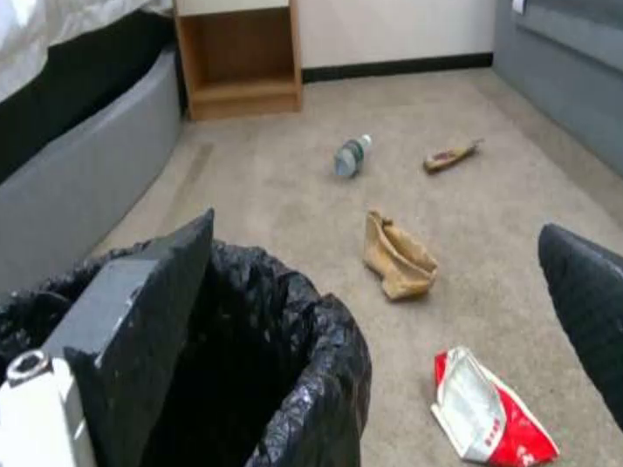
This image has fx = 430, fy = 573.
From the viewpoint of this photo, the spot at pixel 499,68 is 1.70 meters away.
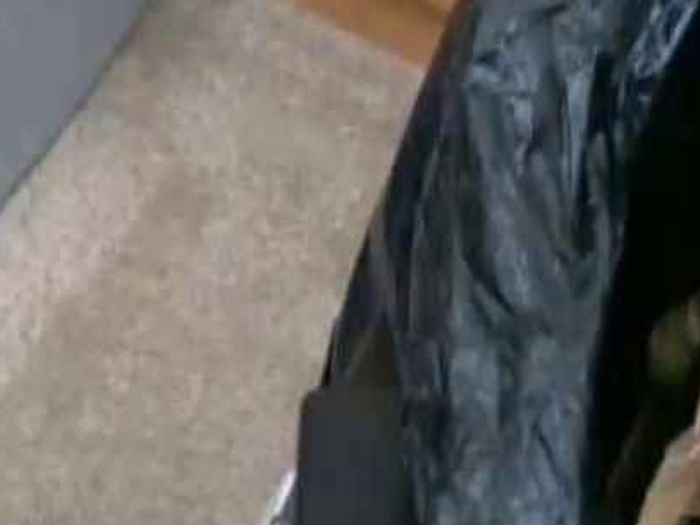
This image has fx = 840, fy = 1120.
From the viewpoint of this photo, the spot at pixel 153,274 is 0.58 meters away.
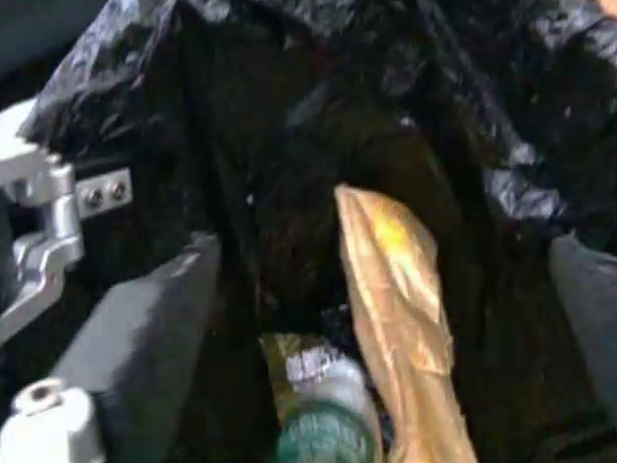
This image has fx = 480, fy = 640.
From the viewpoint of this photo, the spot at pixel 580,47 is 0.17 meters away.
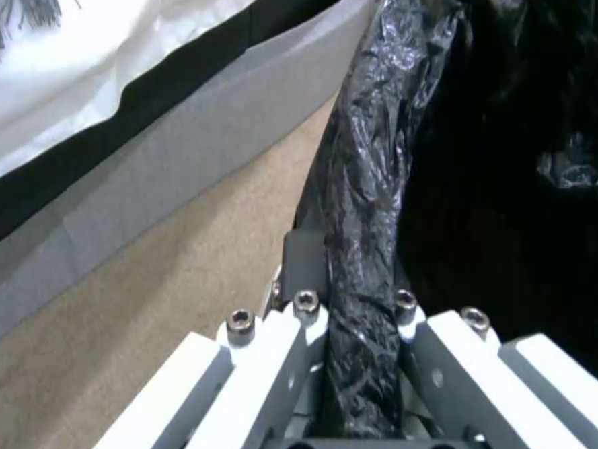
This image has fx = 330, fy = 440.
From the viewpoint of this photo, the spot at pixel 387,82 is 0.12 meters away.
